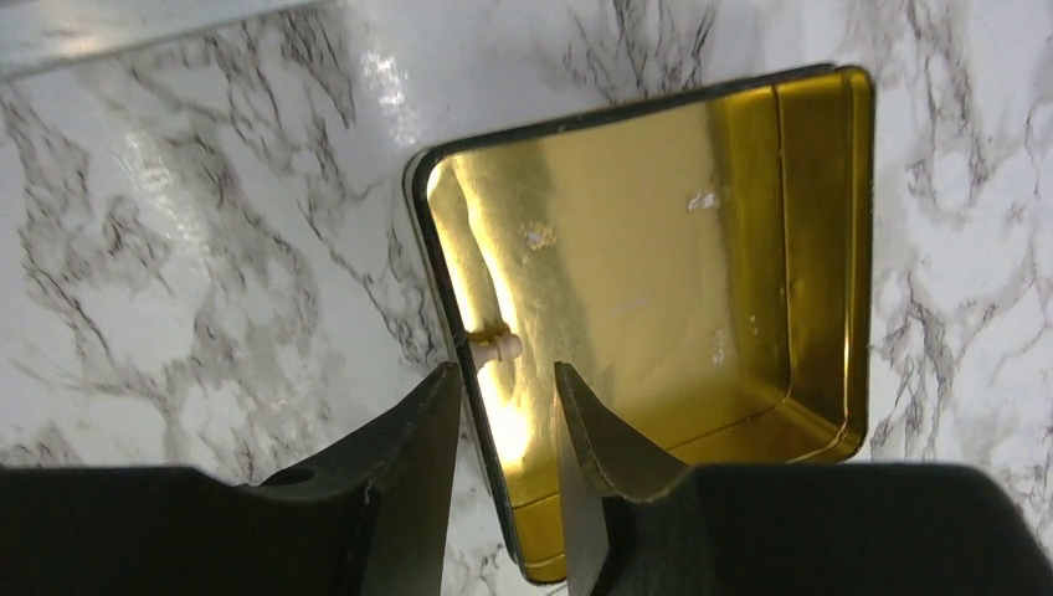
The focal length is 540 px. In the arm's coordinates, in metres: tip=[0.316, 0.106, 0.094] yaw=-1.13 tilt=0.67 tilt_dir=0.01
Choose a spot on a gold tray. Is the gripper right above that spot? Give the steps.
Gold tray: pixel (645, 230)
Going straight down, the gripper lands at: (454, 305)
Gap right in the image ≈ 0.086 m
Gap up in the image ≈ 0.026 m
Image right, in the arm's axes = (cos(yaw), sin(yaw)) = (cos(-1.13), sin(-1.13)) = (0.427, -0.904)
Image up, in the arm's axes = (-sin(yaw), cos(yaw)) = (0.904, 0.427)
Move = gap right × image right + gap up × image up = 0.086 × (0.427, -0.904) + 0.026 × (0.904, 0.427) = (0.060, -0.067) m
Goal = tip + move = (0.316, 0.106) + (0.060, -0.067) = (0.376, 0.039) m
Distance to move = √(0.060² + (-0.067)²) = 0.090 m
Lined up (within 0.02 m)? 0.090 ≥ 0.02, so no
